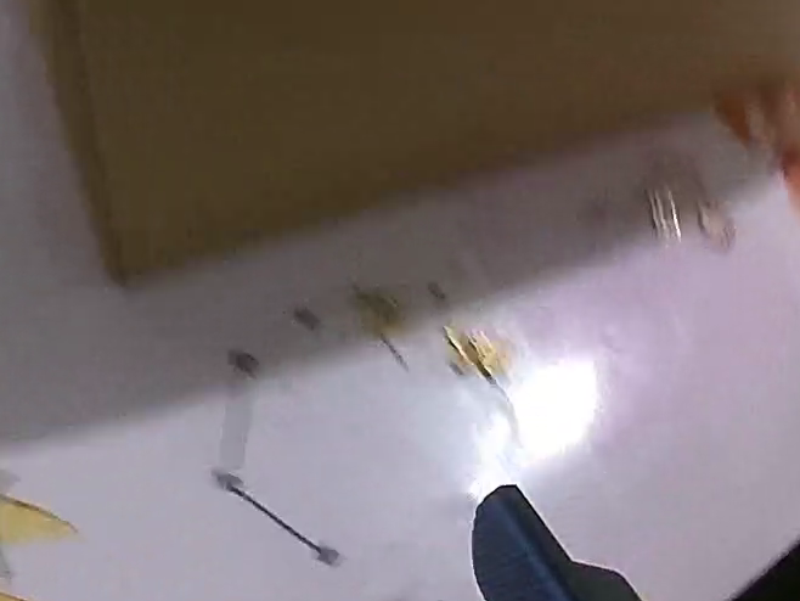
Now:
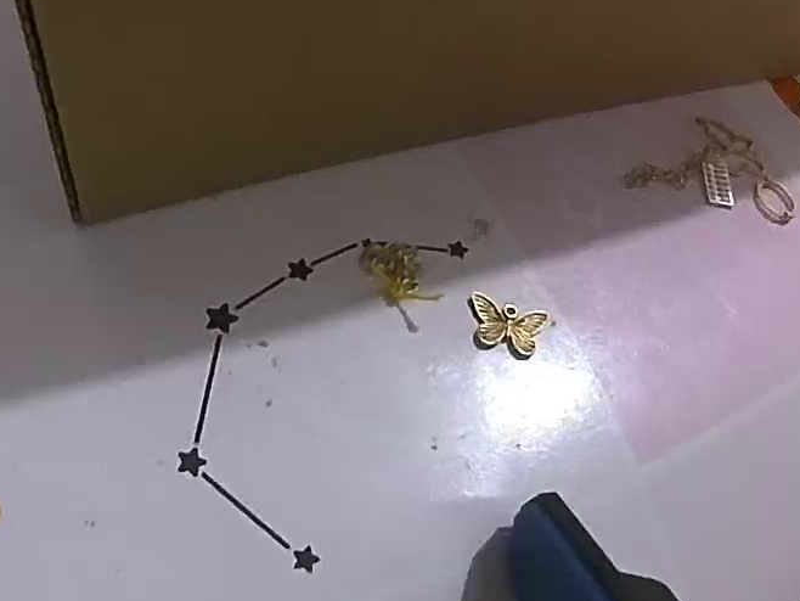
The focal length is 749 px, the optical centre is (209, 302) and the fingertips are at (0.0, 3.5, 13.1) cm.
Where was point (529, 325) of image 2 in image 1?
[496, 350]
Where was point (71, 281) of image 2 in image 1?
[112, 333]
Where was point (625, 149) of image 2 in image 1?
[582, 187]
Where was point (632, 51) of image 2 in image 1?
[583, 104]
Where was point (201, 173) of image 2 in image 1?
[218, 237]
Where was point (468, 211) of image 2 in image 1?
[445, 253]
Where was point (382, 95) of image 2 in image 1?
[366, 164]
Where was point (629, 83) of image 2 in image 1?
[582, 129]
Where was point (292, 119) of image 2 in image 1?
[292, 189]
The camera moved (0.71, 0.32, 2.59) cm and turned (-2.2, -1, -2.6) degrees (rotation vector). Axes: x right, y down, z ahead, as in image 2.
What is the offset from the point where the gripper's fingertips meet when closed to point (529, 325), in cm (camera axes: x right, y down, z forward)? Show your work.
Same point in image 1: (496, 350)
Lens distortion: too large to triangulate
Estimated depth ≈ 13.5 cm
Right of the camera ≈ 6.2 cm
Down from the camera ≈ 0.4 cm
Offset = (right, down, depth) - fingertips = (6.2, 0.4, 13.5) - (0.0, 3.5, 13.1) = (6.2, -3.1, 0.4) cm
Between the fingers? no
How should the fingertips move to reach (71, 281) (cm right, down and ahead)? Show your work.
Same point in image 1: (112, 333)
Lens distortion: small
Without the rotation = (112, 333) rotated by (2.2, 1, 2.6) degrees = (125, 300)
Shift in x = 125 - 71 = 54 px
Pixels from centre = 125 - 209 = -84 px
Depth = (focal length * move right - pixels from centre * move ahead) / shift = (749 * 0.71 - (-84) * 2.59) / 54 = (531.79 - (-217.56)) / 54 = 749.35 / 54 = 13.9 cm
Right of the camera = (x - centre x) * depth / focal length = (71 - 209) * 13.9 / 749 = -2.6 cm
Down from the camera = (y - centre y) * depth / focal length = (281 - 302) * 13.9 / 749 = -0.4 cm
Offset = (right, down, depth) - fingertips = (-2.6, -0.4, 13.9) - (0.0, 3.5, 13.1) = (-2.6, -3.9, 0.8) cm
Between the fingers? no
